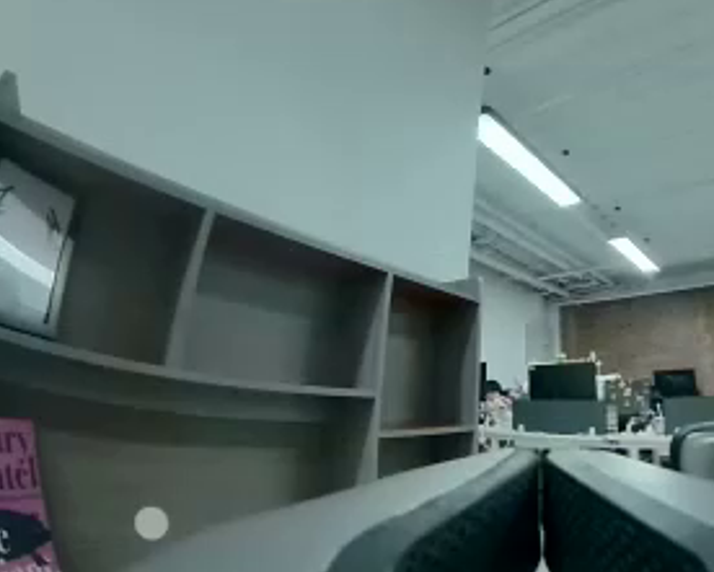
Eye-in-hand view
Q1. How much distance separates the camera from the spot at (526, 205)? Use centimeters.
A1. I'd estimate 334.0 cm.

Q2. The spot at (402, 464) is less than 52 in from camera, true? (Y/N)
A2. Y

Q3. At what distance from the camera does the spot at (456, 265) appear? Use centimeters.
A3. It's about 103.3 cm away.

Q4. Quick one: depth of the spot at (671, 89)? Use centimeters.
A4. Roughly 171.9 cm.

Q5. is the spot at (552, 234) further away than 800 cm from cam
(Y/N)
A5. N

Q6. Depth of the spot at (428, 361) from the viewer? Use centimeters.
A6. It's about 91.1 cm away.

